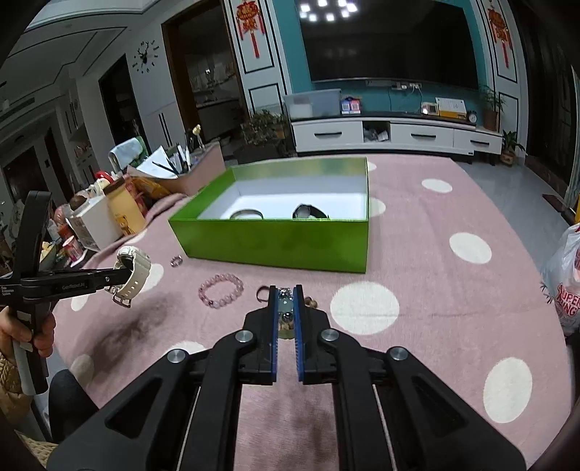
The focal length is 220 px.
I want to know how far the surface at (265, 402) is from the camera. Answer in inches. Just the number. 5.9
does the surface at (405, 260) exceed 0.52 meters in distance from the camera no
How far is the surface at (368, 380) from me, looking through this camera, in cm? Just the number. 5.4
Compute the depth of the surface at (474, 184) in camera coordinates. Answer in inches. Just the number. 14.3
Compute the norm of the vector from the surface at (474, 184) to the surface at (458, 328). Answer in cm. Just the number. 38.5
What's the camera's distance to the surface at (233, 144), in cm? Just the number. 331.3
